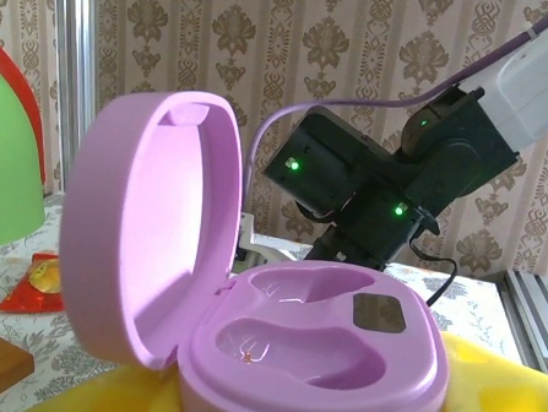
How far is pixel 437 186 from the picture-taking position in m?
0.322

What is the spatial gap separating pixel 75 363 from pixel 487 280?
1.915ft

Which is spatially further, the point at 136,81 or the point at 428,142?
the point at 136,81

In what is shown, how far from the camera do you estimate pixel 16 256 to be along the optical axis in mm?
610

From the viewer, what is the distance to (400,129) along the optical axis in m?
0.688

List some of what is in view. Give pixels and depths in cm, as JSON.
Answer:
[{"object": "open purple oval charging case", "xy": [304, 348], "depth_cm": 8.1}]

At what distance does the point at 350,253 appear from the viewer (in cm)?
36.3

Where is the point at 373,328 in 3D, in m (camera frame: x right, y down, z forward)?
(0.017, 0.021, 0.082)

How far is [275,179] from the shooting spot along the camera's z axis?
353mm

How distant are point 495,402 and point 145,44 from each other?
77.8 cm

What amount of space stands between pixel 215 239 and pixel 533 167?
661 millimetres

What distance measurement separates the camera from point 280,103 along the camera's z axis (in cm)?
72.8

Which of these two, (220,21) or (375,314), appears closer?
(375,314)

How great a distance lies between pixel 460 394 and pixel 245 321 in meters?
0.037

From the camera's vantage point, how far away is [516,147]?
1.040 feet

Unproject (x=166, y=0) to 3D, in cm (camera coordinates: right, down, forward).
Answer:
(-16.3, -31.2, 72.5)

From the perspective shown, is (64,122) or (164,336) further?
(64,122)

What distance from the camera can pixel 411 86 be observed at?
0.666m
